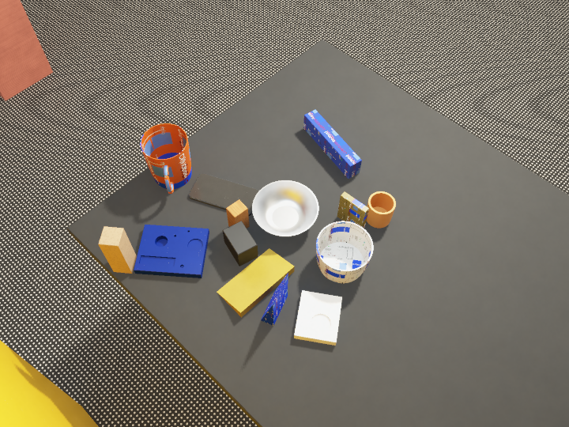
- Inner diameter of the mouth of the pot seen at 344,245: 10.7 cm
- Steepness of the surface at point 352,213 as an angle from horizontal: 90 deg
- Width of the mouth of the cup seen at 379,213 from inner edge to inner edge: 4.9 cm
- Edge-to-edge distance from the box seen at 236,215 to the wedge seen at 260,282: 6.8 cm
